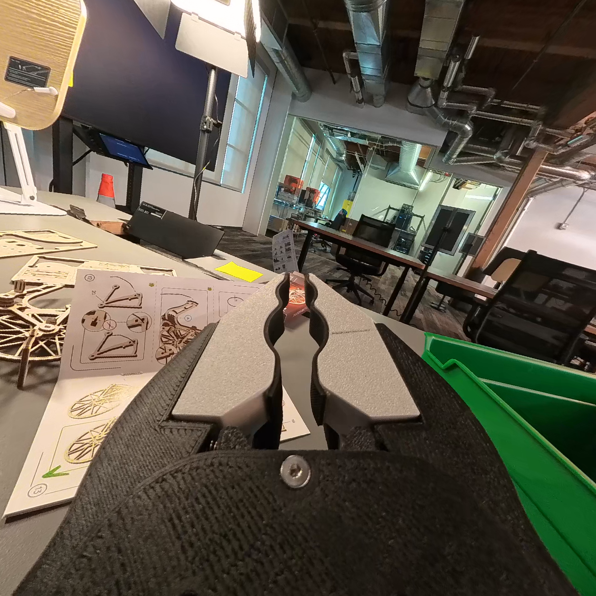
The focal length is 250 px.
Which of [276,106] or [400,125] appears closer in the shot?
[400,125]

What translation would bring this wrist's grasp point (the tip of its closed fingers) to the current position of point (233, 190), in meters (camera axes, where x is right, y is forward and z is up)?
(-1.261, 4.720, 2.083)

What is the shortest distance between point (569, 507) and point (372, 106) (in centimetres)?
551.6

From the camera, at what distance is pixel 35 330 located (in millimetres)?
184

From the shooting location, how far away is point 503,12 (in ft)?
8.388

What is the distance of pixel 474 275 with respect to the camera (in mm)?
4341

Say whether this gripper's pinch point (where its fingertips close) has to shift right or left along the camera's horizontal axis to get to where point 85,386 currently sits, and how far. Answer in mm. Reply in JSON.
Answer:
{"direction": "left", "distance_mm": 149}

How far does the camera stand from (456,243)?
68.11 inches

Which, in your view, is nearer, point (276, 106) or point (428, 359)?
point (428, 359)

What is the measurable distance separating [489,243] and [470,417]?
5115mm

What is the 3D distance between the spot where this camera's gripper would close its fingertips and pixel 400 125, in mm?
5264

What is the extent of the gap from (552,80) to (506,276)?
3215 millimetres

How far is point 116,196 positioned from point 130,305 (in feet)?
11.656

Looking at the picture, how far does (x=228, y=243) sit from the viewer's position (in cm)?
395.1

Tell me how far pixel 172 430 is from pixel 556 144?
542.2cm

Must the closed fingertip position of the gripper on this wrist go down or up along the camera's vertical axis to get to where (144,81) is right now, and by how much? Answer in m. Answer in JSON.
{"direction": "up", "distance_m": 1.254}

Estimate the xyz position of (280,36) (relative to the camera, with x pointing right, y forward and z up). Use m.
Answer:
(-0.236, 3.307, 3.463)

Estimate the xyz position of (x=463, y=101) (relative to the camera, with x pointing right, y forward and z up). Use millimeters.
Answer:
(2395, 3609, 2838)

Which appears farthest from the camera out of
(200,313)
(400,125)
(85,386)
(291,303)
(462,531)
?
(400,125)

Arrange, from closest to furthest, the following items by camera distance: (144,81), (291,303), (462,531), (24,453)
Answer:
(462,531) < (24,453) < (291,303) < (144,81)

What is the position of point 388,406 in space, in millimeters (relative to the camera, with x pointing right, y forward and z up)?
(24, 67, -29)

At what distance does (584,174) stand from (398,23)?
3.503 metres

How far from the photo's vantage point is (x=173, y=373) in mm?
76

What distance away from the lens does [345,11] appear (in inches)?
121.04

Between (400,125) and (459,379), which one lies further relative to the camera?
(400,125)

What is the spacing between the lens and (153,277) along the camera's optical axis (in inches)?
9.00

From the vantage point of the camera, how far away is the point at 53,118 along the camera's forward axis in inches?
15.95
